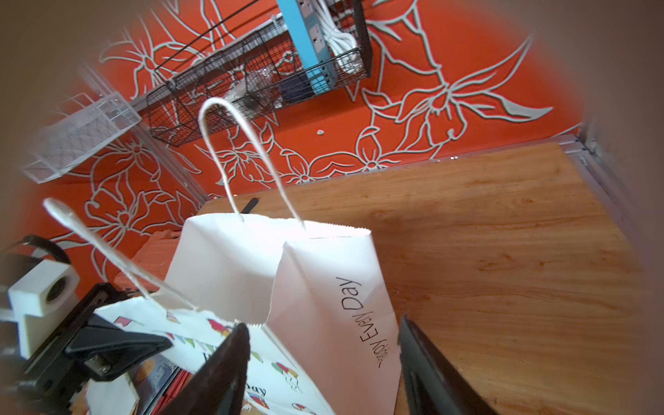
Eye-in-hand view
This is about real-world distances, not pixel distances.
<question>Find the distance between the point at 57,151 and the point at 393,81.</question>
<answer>about 80.1 cm</answer>
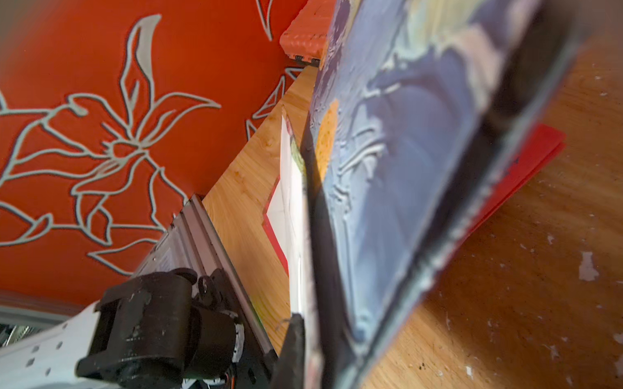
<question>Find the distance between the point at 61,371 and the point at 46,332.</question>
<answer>about 5.3 cm</answer>
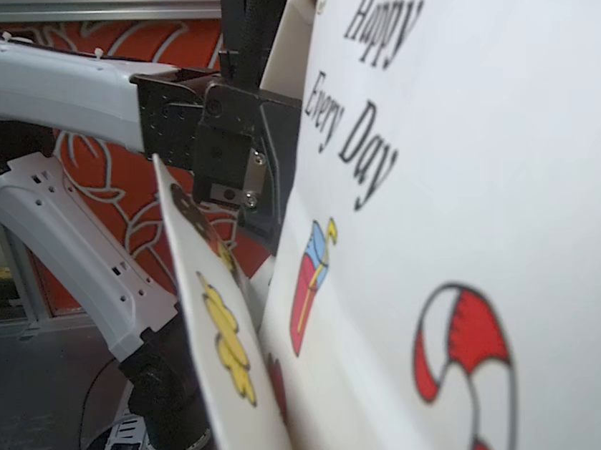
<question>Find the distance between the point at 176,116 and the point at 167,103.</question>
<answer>about 1.1 cm</answer>
